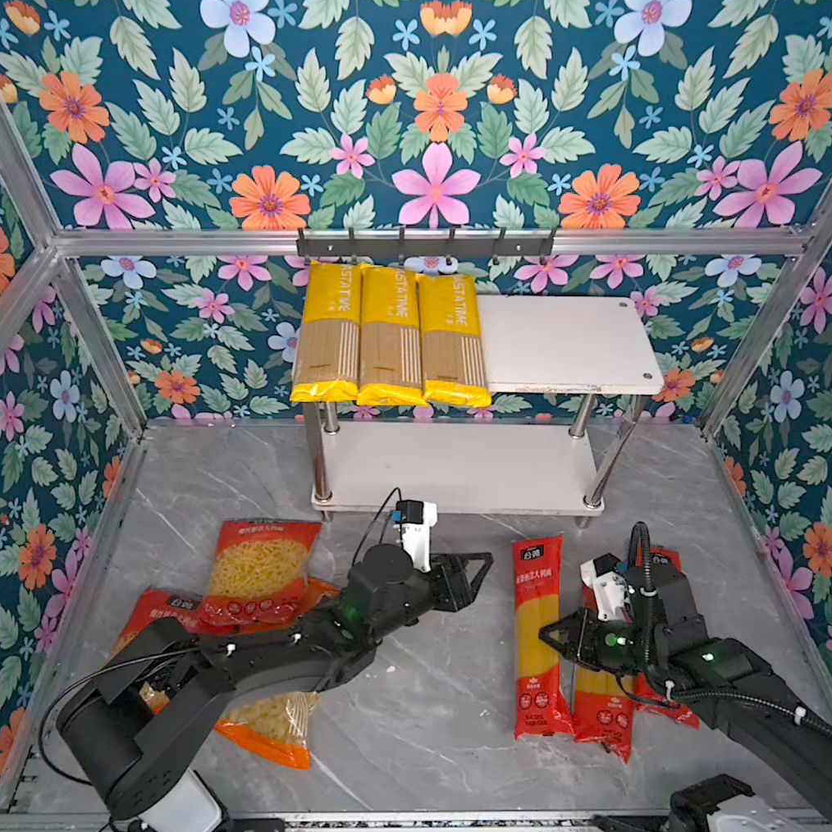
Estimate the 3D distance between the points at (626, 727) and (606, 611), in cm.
19.6
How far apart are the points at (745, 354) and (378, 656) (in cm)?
85.6
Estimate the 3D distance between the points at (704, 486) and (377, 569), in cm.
76.4
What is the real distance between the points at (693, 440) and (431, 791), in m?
0.848
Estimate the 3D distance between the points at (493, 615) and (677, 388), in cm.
61.9
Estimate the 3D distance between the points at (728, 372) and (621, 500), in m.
0.338
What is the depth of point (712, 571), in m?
1.012
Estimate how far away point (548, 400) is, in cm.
122.7
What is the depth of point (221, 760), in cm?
83.5
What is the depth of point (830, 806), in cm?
48.7
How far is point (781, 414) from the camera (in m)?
1.052
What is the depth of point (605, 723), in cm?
83.0
